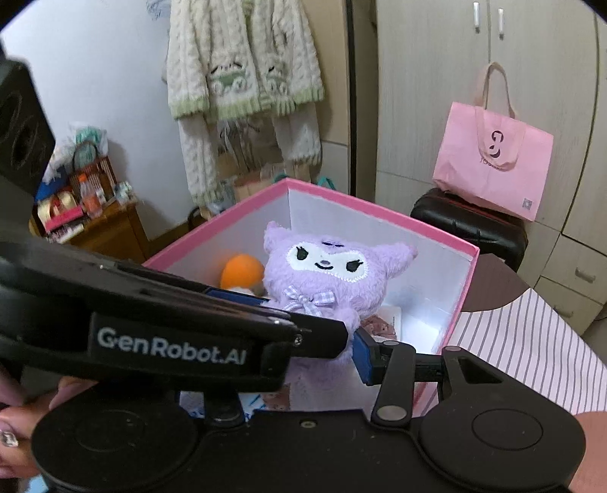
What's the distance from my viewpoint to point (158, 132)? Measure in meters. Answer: Roughly 1.166 meters from the viewpoint.
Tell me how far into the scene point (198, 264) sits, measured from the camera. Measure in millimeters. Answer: 240 millimeters, roughly.
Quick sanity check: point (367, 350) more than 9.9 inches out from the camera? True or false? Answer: false
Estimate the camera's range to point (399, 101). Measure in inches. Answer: Around 29.6 inches.
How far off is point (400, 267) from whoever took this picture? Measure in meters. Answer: Looks like 0.166 meters.
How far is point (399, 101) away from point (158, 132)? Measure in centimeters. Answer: 113.7 centimeters
